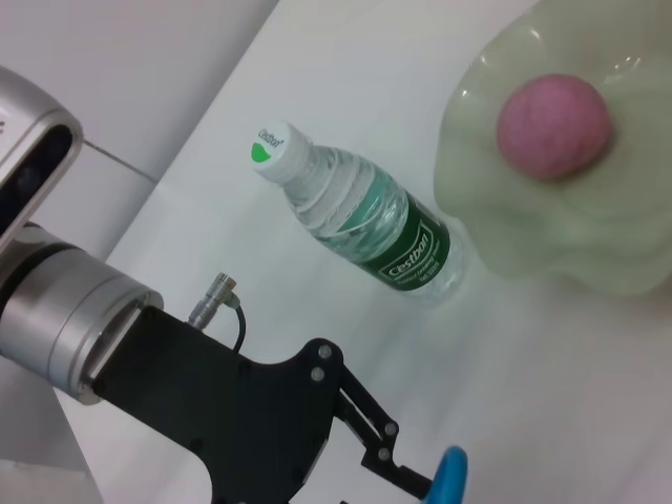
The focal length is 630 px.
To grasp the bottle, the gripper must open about fifty-eight millimetres.
